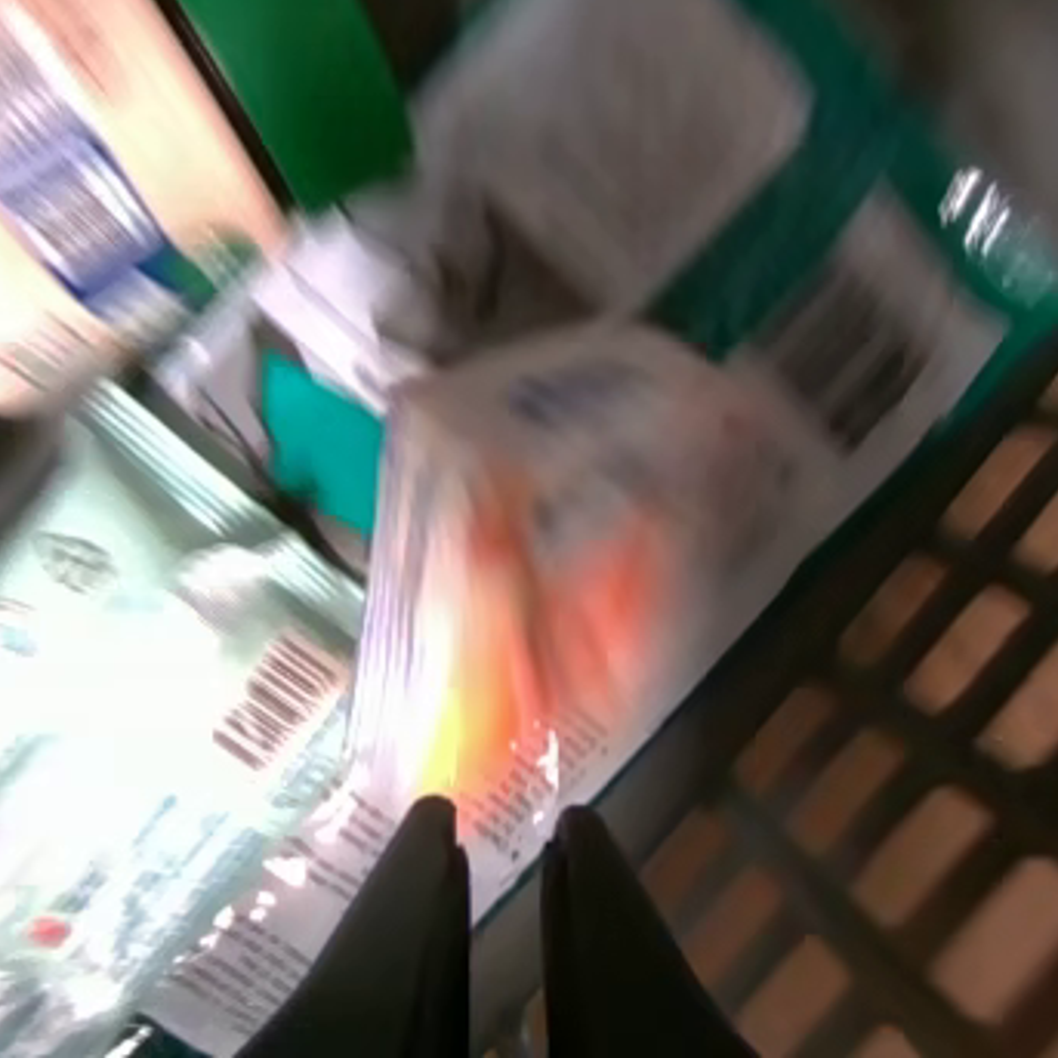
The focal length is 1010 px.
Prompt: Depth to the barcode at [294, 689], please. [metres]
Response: Approximately 0.19 m

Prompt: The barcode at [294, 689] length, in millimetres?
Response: Approximately 26 mm

